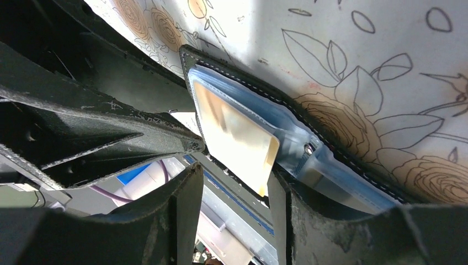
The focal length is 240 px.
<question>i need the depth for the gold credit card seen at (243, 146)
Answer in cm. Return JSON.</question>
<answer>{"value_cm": 13.5}</answer>
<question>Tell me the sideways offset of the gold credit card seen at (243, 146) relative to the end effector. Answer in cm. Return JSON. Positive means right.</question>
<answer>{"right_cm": 0.5}</answer>
